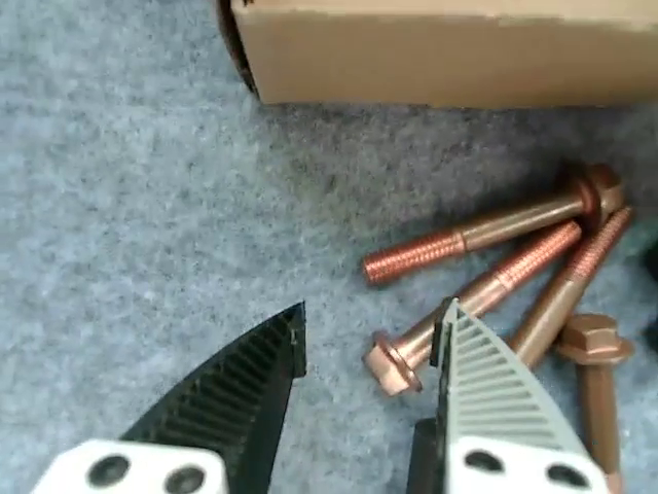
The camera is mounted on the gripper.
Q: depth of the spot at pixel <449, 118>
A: 13.7 cm
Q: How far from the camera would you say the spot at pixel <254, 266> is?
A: 13.5 cm
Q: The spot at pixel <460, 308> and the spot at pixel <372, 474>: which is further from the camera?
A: the spot at pixel <372, 474>
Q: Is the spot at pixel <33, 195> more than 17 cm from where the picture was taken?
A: no
